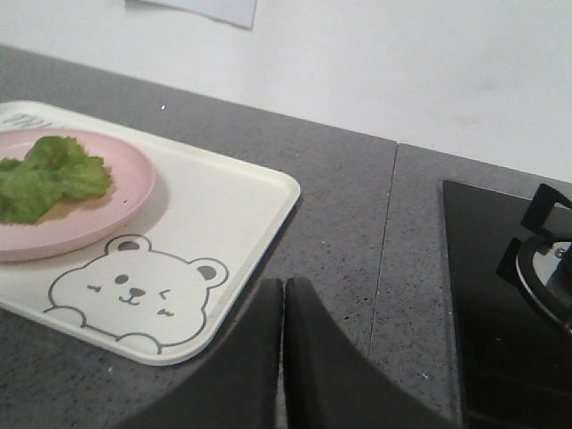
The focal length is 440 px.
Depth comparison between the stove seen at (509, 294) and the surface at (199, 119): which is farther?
the surface at (199, 119)
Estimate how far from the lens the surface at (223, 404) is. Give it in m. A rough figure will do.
0.06 meters
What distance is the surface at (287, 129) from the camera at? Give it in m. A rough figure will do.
0.64 meters
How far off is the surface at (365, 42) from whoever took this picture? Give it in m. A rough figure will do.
0.61 meters
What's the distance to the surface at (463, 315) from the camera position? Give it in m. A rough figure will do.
0.35 meters
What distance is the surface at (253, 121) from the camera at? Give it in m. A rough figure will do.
0.65 meters
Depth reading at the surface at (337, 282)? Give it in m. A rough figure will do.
0.37 meters
